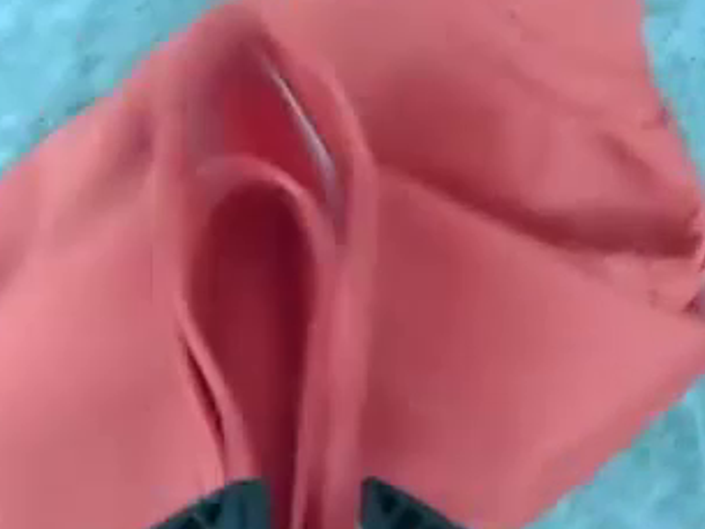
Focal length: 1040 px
the point at x=458, y=139 camera depth (meters): 0.19
distance from the point at x=458, y=139 to the point at x=613, y=172 (meters): 0.03
depth reading for the red shirt located at x=488, y=162 (meters): 0.19
the point at x=49, y=19 ↔ the red shirt located at x=488, y=162 distance (meters): 0.10
the point at x=569, y=158 z-depth (meters): 0.19
the point at x=546, y=114 distance from viewpoint (meters): 0.19
distance from the point at x=569, y=158 to the point at x=123, y=93 (meters): 0.08
